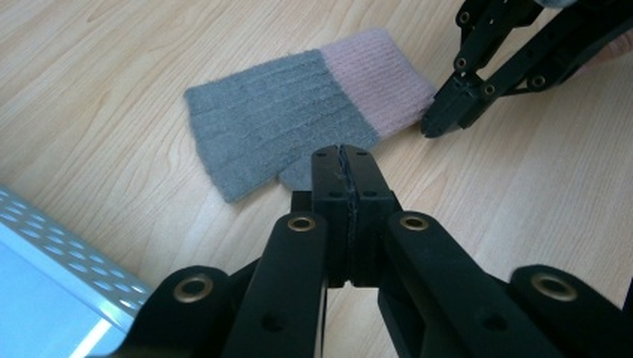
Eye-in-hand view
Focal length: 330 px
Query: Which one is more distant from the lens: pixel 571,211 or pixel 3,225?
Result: pixel 571,211
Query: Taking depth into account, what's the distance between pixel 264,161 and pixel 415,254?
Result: 152 mm
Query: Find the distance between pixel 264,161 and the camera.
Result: 206 mm
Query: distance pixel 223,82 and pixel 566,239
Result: 246 mm
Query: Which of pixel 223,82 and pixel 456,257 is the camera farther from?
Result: pixel 223,82
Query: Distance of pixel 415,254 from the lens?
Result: 67 mm
